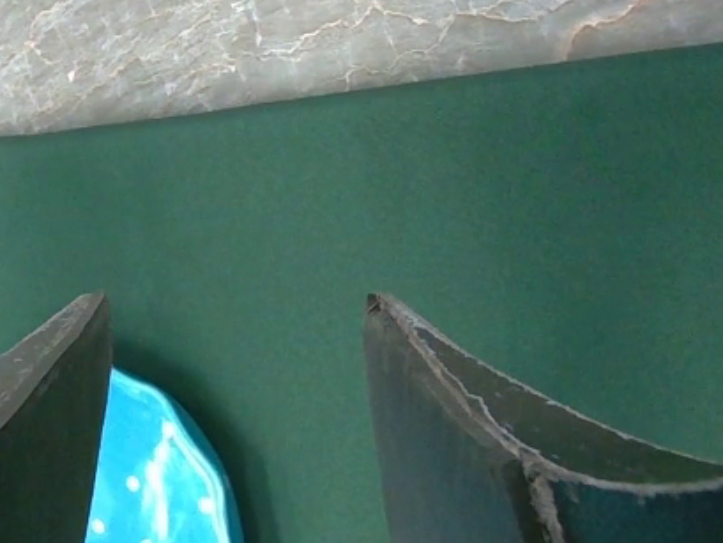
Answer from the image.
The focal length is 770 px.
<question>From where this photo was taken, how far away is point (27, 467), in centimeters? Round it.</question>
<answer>Approx. 9 centimeters</answer>
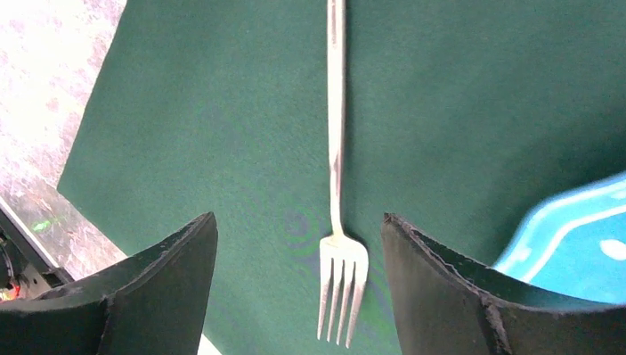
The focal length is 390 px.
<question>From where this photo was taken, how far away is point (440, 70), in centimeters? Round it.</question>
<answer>Approx. 17 centimeters</answer>
